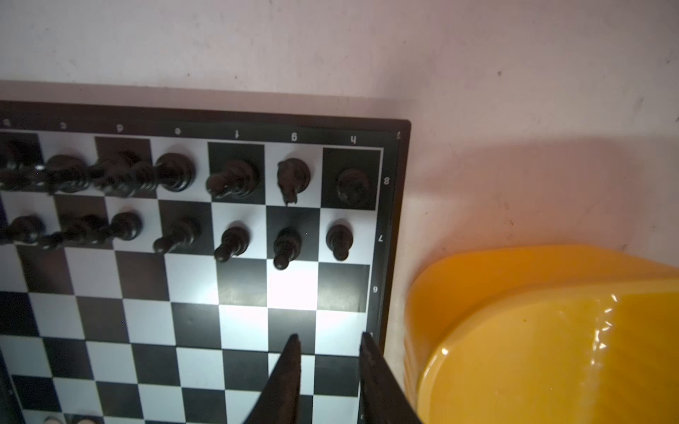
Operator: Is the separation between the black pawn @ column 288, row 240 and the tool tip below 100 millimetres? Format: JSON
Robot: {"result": true}
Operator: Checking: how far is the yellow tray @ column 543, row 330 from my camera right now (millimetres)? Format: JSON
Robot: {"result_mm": 166}
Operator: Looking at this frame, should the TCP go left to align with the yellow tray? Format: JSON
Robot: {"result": false}
